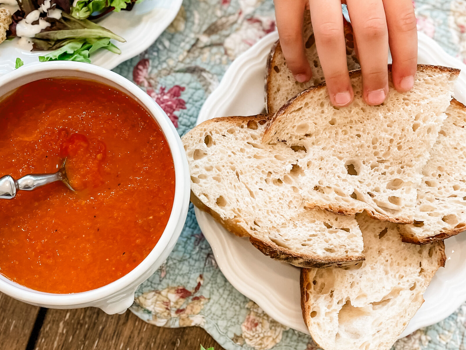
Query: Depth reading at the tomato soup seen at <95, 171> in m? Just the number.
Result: 0.456
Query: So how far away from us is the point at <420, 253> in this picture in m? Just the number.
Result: 0.539
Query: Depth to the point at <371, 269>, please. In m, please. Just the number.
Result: 0.540
